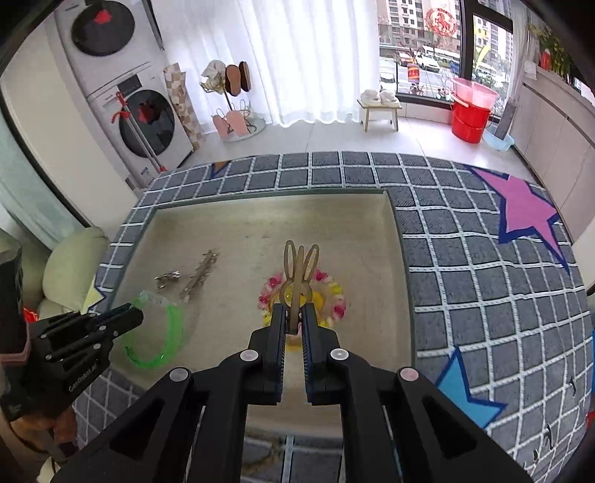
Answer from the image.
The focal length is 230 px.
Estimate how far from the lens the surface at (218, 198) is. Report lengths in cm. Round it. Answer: Approx. 25 centimeters
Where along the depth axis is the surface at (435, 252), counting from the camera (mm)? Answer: Approx. 195 millimeters
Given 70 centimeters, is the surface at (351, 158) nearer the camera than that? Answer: Yes
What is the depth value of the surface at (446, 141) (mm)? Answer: Approx. 1182 millimeters
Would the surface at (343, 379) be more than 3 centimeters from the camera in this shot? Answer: Yes
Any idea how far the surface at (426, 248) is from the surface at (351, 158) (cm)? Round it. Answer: Approx. 17 centimeters
